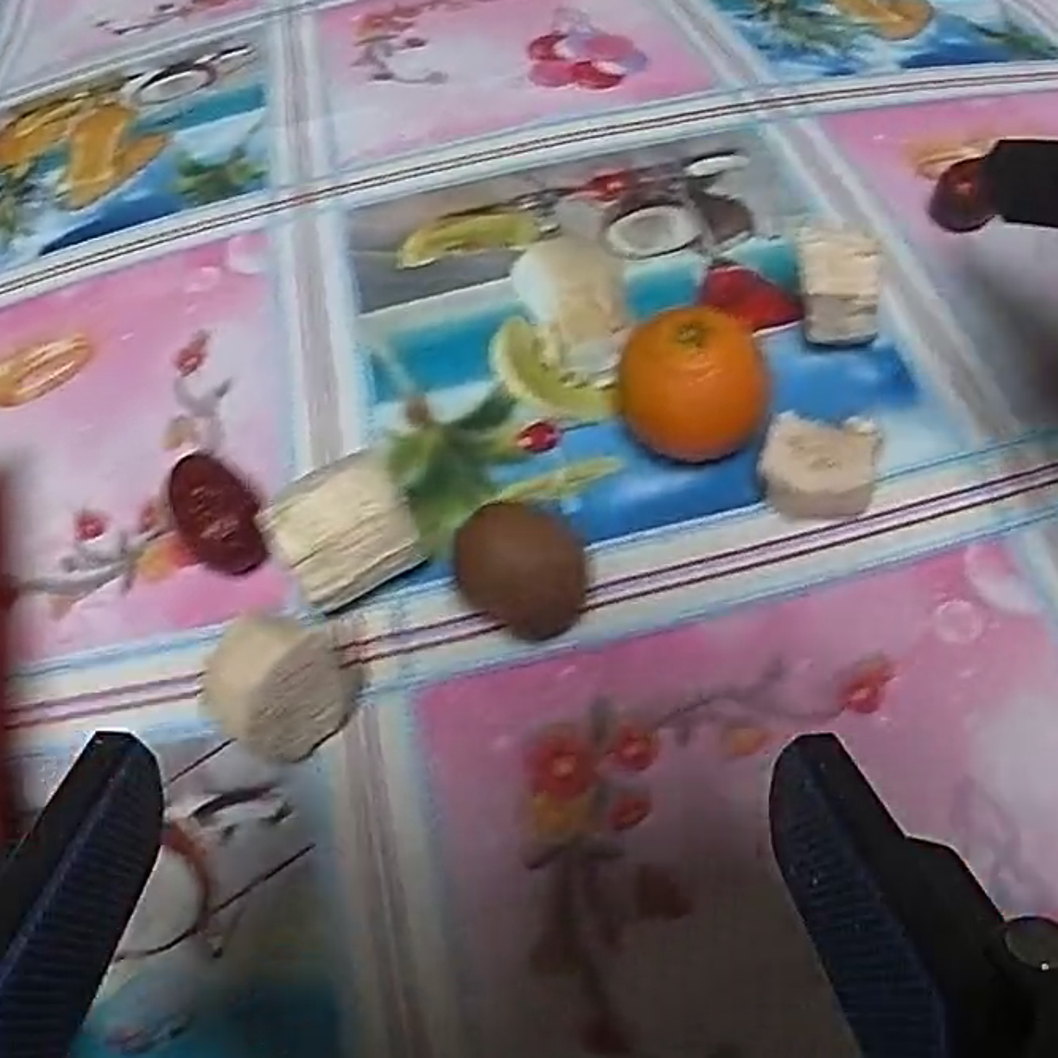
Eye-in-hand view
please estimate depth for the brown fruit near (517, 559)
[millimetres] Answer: 170 millimetres
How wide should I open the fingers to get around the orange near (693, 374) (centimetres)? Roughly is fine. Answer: 3 centimetres
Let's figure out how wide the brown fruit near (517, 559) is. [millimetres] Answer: 26 millimetres
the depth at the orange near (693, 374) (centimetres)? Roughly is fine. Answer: 18 centimetres
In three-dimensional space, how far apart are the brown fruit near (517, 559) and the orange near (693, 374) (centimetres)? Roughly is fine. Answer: 5 centimetres
